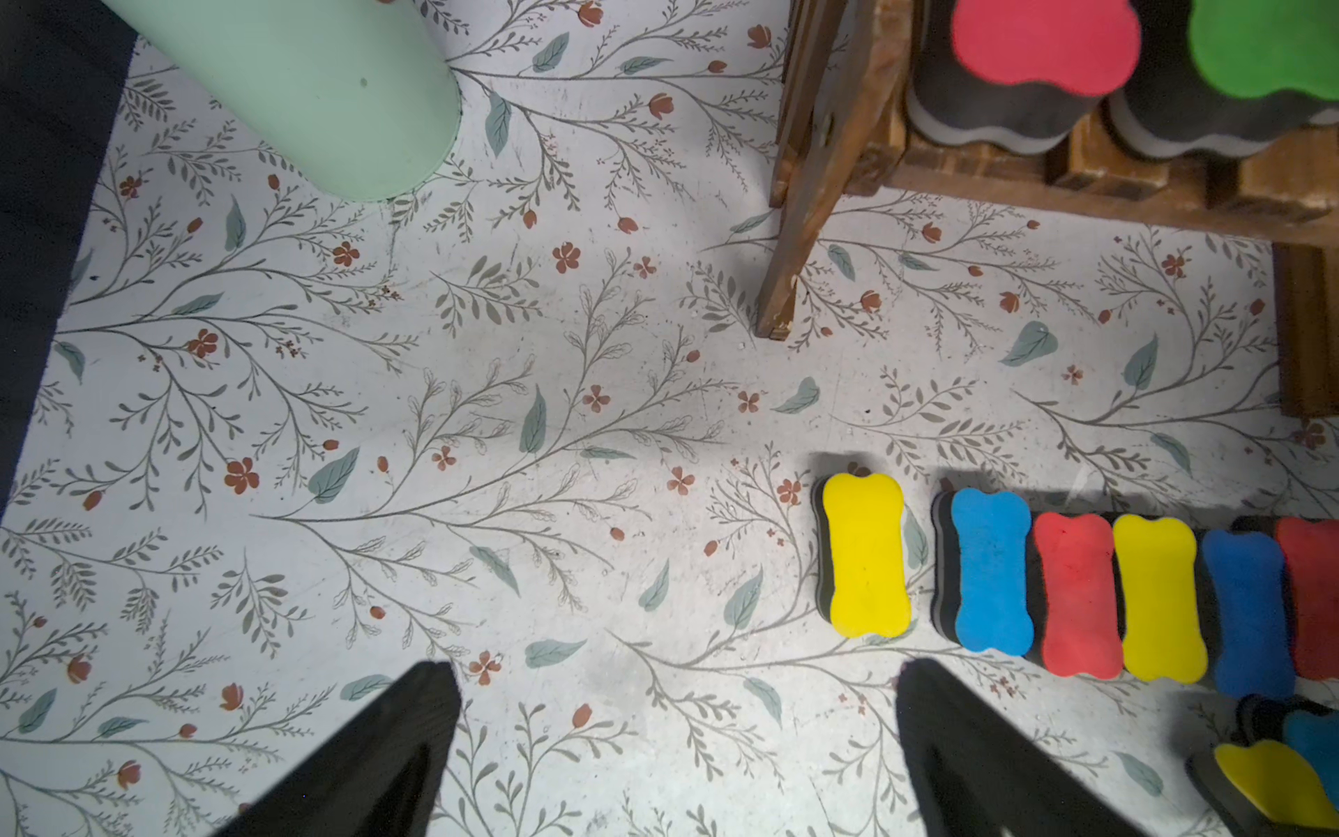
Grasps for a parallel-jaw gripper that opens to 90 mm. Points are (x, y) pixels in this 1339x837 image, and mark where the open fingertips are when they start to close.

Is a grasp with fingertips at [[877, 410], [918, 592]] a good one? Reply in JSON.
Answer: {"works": false, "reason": "slips"}

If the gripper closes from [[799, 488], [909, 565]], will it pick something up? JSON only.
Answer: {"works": true}

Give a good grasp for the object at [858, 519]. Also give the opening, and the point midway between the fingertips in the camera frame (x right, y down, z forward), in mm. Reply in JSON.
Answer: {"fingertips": [[796, 552], [908, 552]], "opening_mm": 57, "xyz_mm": [93, 64, 239]}

